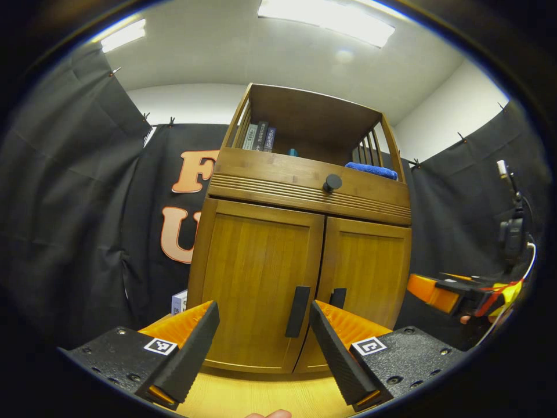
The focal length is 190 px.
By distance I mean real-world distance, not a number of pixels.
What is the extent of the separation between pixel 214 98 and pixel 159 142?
1030 mm

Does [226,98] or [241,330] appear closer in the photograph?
[241,330]

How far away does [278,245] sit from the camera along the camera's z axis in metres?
0.36

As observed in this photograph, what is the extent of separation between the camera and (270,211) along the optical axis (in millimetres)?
381

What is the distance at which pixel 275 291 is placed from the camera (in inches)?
13.24

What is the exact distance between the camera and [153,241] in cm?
79.7

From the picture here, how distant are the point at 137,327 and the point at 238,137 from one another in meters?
1.22

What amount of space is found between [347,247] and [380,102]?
2143mm

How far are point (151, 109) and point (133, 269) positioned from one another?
1863 mm

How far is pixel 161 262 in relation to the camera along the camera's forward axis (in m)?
0.78

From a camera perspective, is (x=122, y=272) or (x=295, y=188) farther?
(x=122, y=272)

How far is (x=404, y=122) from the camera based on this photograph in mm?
1576

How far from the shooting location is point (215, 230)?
0.35 metres

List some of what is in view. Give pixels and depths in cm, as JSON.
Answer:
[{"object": "shoe cabinet", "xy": [296, 244], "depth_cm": 36.9}]

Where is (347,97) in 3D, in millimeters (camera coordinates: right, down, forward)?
(812, -1436, 1649)

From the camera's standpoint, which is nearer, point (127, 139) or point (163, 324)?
point (163, 324)

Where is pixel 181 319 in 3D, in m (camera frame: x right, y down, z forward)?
(-0.062, 0.083, 0.090)

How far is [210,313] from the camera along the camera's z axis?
11.2cm
